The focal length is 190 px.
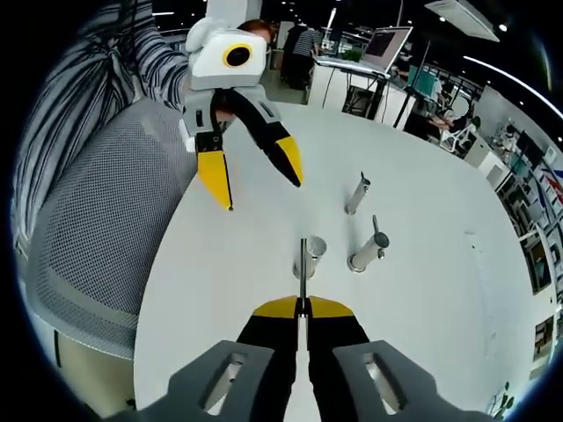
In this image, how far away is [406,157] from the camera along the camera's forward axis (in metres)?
0.426

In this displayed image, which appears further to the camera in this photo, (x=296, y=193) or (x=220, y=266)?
(x=296, y=193)

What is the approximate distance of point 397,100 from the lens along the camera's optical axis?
1.495 m

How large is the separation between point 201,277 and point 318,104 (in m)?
2.186

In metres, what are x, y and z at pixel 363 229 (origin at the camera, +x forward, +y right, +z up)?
(0.261, 0.104, -0.020)

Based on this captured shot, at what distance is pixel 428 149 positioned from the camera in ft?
1.684

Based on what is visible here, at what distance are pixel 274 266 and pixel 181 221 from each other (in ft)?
0.475

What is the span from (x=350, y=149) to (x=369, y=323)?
1.154 ft

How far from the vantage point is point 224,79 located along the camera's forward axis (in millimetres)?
139

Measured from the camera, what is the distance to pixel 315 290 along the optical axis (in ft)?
0.654

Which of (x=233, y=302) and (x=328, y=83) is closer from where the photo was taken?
(x=233, y=302)

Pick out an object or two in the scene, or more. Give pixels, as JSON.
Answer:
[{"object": "mesh office chair", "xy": [115, 238]}, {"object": "cotter pin", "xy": [303, 268]}]

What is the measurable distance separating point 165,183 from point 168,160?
0.134 feet

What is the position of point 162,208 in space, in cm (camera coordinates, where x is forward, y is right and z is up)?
(24.8, -21.2, 1.0)

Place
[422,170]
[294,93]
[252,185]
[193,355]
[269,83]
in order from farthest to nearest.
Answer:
1. [269,83]
2. [294,93]
3. [422,170]
4. [252,185]
5. [193,355]

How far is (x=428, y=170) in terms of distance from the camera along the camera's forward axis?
41.2cm

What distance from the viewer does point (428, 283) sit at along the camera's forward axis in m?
0.214

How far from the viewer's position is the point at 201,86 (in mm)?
132
